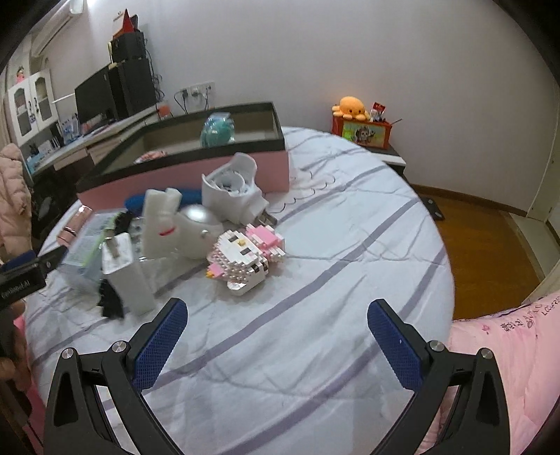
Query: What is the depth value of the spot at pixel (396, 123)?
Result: About 1106 millimetres.
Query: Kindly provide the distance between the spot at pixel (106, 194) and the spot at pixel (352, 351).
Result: About 297 millimetres.
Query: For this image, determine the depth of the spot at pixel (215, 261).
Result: About 145 millimetres.
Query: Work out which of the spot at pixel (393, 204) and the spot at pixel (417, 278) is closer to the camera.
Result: The spot at pixel (417, 278).
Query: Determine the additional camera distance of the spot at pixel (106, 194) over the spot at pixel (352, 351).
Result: About 94 millimetres.
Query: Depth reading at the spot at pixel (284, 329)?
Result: About 123 millimetres.
